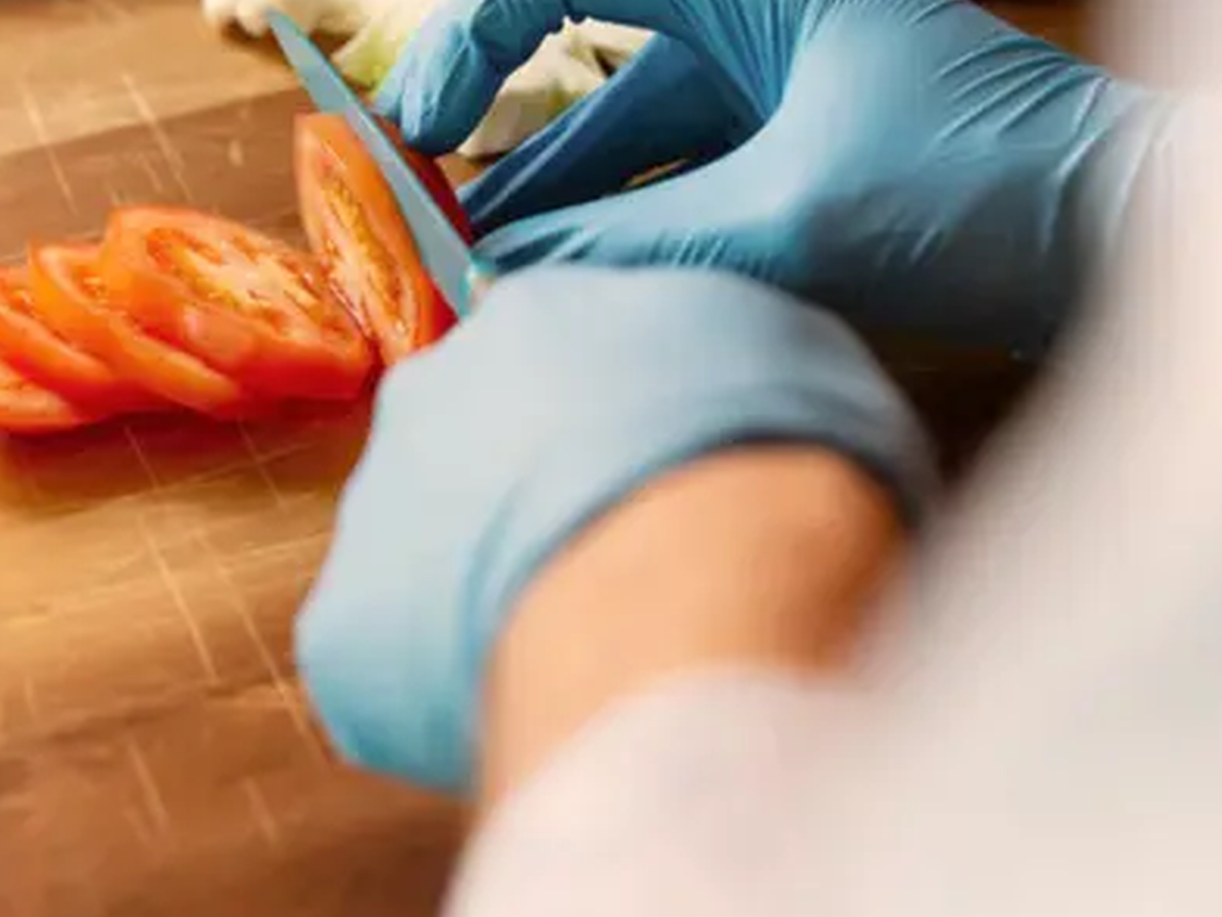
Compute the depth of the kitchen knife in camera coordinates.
Around 808 mm
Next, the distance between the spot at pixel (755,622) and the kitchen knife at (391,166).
Around 253 mm
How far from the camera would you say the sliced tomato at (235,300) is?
Around 825 mm
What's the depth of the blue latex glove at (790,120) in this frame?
Around 805 mm
